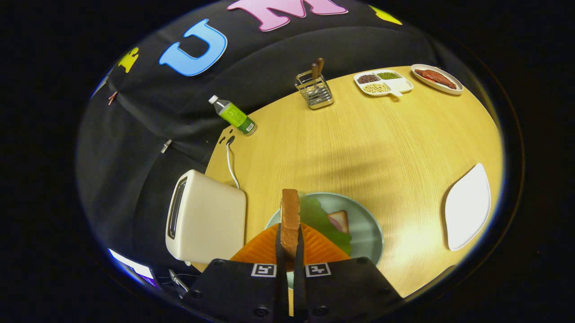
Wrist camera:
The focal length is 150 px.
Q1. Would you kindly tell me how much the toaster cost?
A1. I'm afraid the photo can't tell me what the toaster cost.

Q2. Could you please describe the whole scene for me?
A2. A gripper is holding a piece of bread above a plate on a light wooden table. Around it are a toaster, a bottle, a wire basket, and dishes of food. Dark fabric with large colourful letters is visible behind the table.

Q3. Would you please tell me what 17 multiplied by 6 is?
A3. 17 multiplied by 6 is 102.

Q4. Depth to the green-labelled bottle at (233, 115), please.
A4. Around 44.6cm

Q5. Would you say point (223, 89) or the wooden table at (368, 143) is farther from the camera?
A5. Point (223, 89)

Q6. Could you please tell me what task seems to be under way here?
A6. Making a sandwich

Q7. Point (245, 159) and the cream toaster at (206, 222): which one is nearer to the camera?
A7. The cream toaster at (206, 222)

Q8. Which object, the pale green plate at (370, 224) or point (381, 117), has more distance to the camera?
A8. Point (381, 117)

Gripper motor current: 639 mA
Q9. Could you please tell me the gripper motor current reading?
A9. The gripper motor current is 639 mA.

